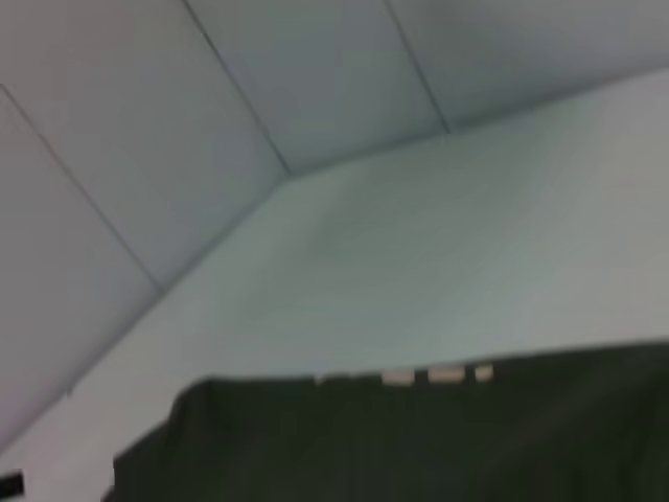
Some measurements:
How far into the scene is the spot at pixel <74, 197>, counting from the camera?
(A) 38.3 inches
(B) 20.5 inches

A

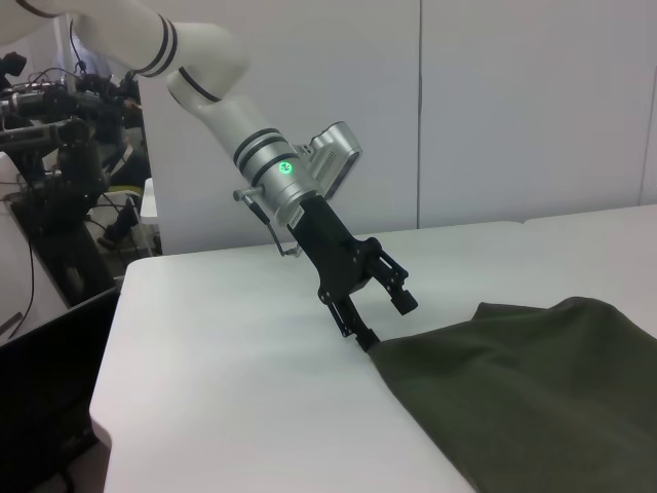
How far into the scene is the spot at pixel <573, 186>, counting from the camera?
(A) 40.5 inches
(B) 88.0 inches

A

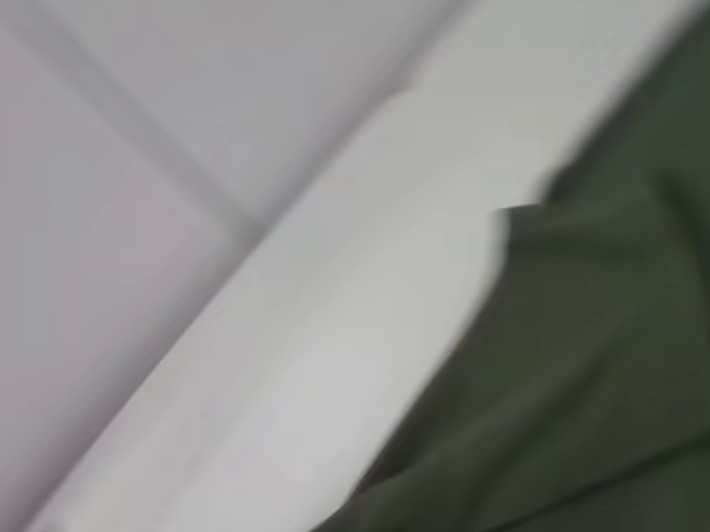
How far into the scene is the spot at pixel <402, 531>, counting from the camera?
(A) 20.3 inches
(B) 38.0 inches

A

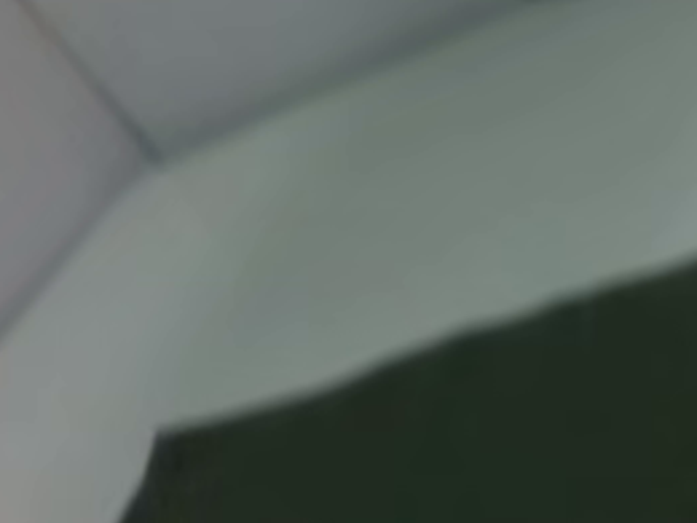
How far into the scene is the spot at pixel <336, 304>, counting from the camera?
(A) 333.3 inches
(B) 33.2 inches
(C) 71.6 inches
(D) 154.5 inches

B

